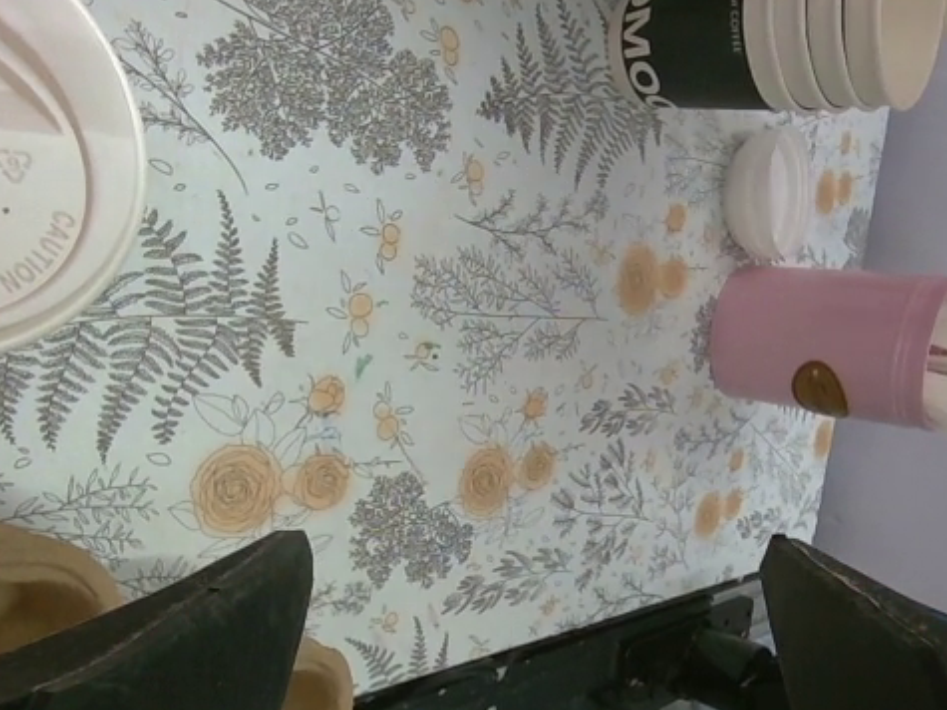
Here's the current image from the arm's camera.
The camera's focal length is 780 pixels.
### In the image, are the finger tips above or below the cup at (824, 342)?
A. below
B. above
A

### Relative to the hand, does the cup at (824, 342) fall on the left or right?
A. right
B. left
A

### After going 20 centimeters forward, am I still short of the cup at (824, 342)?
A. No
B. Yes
B

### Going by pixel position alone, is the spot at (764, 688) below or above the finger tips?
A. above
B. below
B

